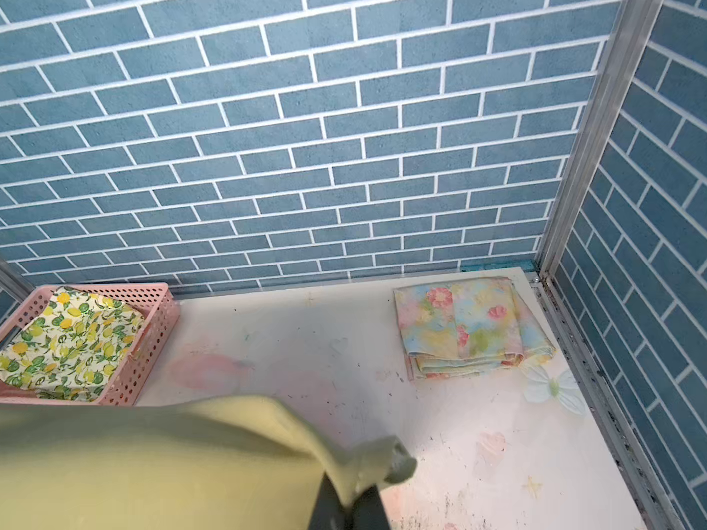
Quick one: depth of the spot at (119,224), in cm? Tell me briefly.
The camera sees the spot at (119,224) at a depth of 68.8 cm.
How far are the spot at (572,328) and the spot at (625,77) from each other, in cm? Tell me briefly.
The straight-line distance between the spot at (572,328) and the spot at (625,77) is 40.8 cm.
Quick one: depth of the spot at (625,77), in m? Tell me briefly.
The distance from the camera to the spot at (625,77) is 0.505 m.
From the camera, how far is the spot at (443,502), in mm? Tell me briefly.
The estimated depth of the spot at (443,502) from the camera is 453 mm.
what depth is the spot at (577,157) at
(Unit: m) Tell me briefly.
Along the camera's viewing axis, the spot at (577,157) is 0.594 m out.
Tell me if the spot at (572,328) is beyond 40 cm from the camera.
Yes.
